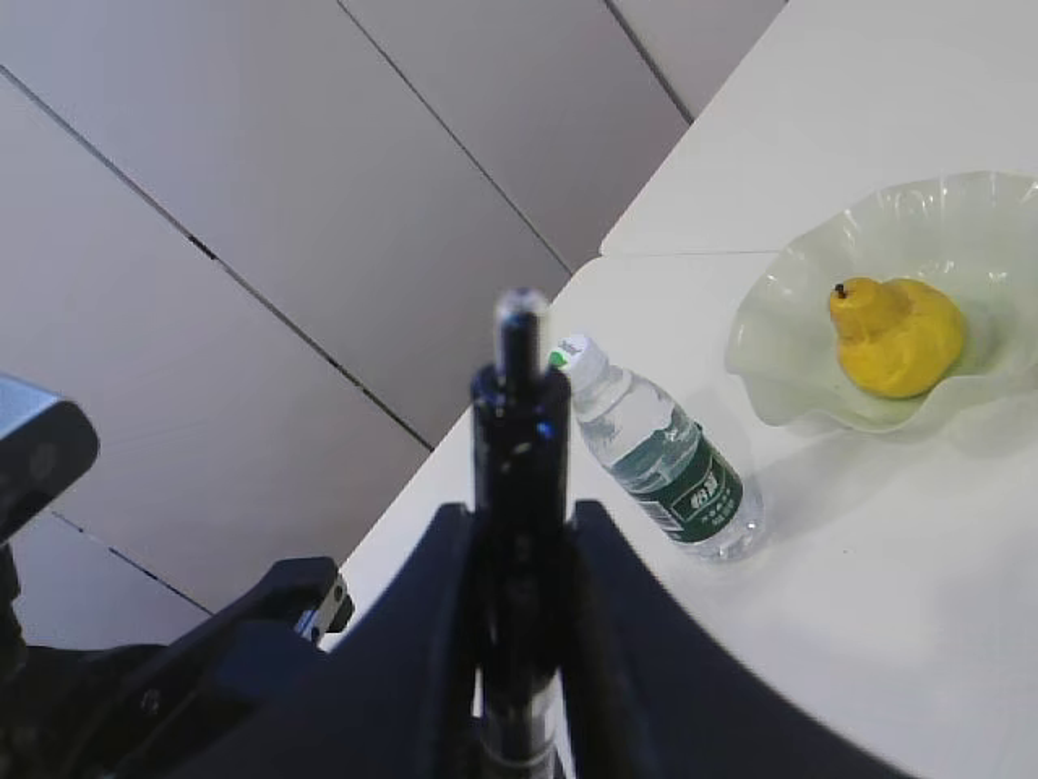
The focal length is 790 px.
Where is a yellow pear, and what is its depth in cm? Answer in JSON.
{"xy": [899, 328], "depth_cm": 47.2}
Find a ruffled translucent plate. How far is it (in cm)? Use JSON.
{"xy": [960, 234], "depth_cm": 54.0}
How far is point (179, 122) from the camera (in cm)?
100.1
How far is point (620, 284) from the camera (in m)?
0.853
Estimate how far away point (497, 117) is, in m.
1.210
